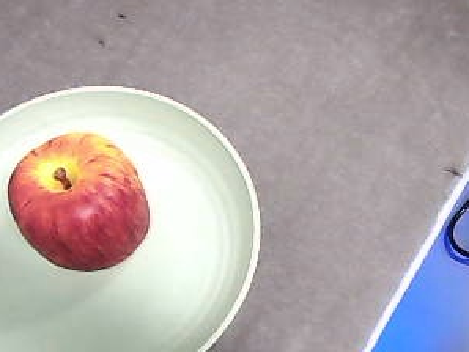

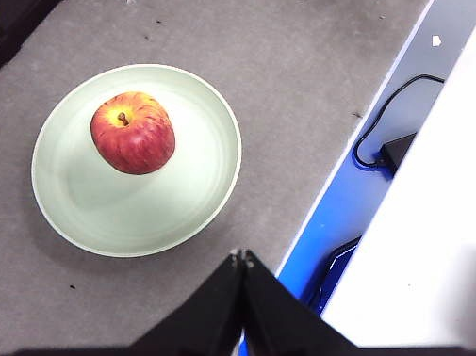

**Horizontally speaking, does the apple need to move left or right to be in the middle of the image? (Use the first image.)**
right

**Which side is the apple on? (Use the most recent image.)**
left

